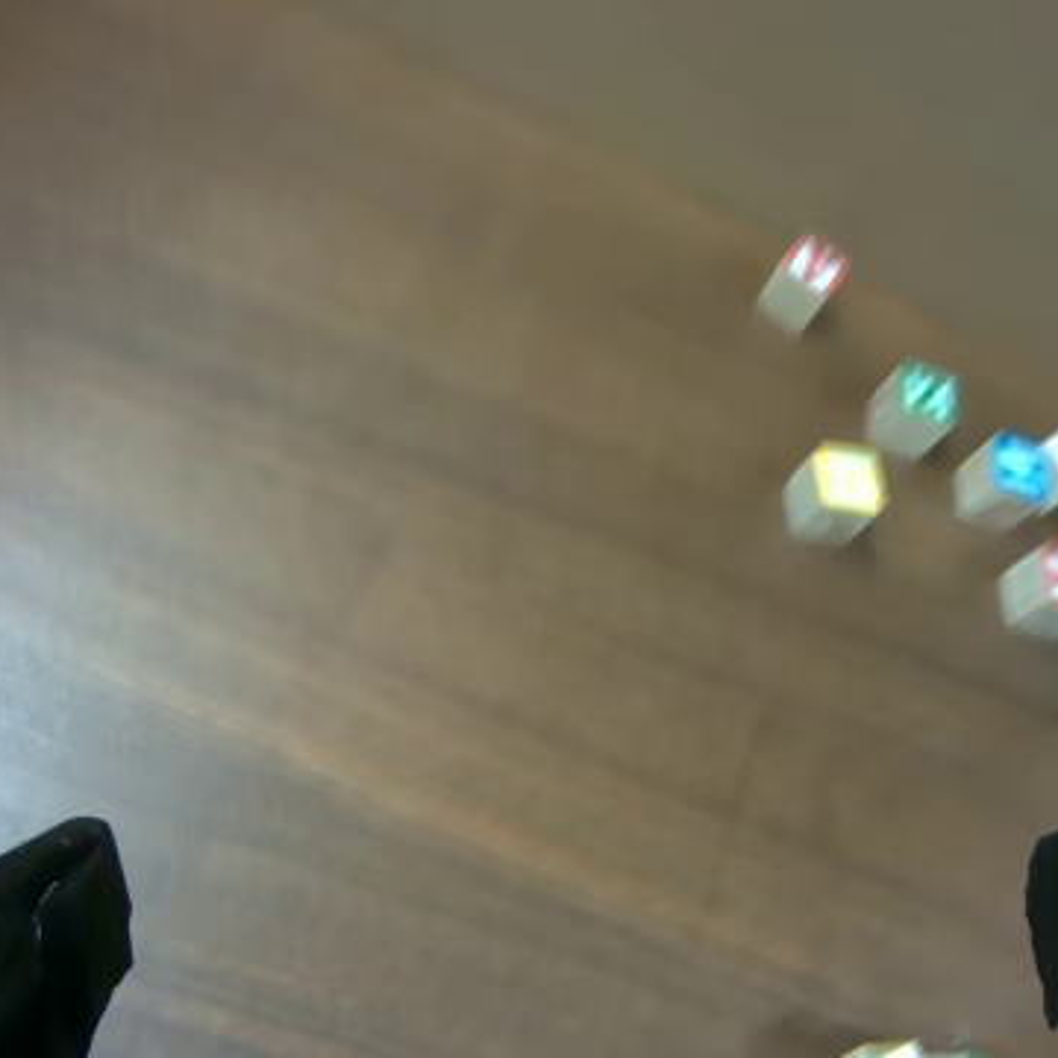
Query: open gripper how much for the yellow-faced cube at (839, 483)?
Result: 44mm.
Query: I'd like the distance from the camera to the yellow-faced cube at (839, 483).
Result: 425mm.
